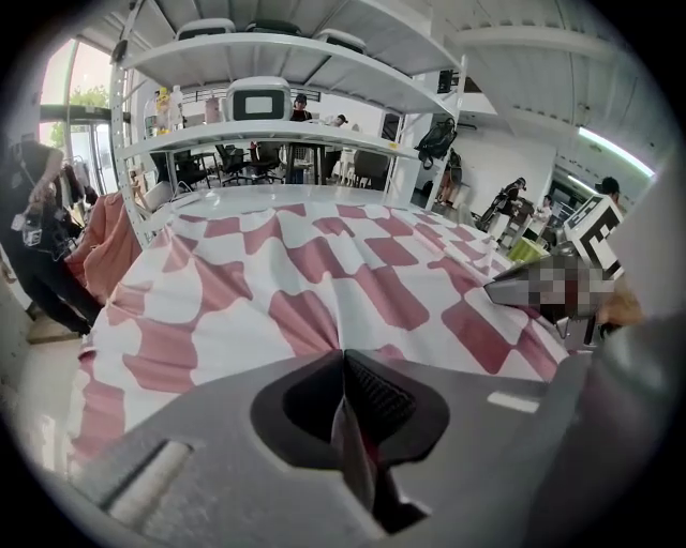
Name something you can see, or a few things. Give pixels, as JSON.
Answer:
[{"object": "tablecloth", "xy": [323, 288]}]

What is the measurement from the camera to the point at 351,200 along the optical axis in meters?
1.01

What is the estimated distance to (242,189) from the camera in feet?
3.10

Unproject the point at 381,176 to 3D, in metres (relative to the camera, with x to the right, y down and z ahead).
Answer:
(0.542, -1.310, 2.000)

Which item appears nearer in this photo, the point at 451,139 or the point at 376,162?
the point at 451,139

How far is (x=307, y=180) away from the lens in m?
2.99

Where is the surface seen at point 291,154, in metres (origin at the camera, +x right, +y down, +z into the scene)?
(-0.540, -1.255, 1.475)

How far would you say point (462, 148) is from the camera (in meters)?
3.18

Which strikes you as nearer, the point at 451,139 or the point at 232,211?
the point at 232,211

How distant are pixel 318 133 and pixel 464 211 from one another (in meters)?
0.98

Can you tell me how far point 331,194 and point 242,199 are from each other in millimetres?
577

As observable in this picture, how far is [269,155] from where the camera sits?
9.323 feet

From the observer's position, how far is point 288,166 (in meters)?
1.57

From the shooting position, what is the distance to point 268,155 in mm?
2856

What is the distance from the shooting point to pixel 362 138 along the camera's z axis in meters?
0.71

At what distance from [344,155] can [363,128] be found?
819 millimetres

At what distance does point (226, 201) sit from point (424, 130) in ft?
5.98
